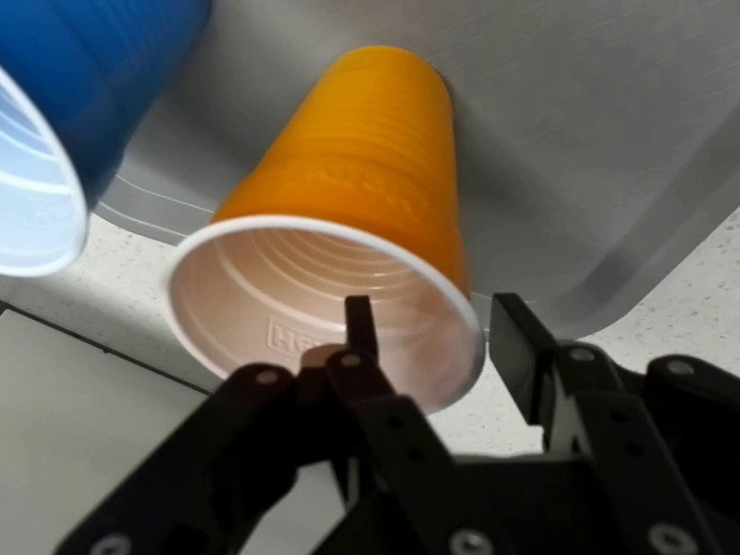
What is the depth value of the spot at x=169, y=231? 30 centimeters
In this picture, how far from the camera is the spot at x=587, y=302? 29 centimeters
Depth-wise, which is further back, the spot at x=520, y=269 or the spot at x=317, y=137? the spot at x=520, y=269
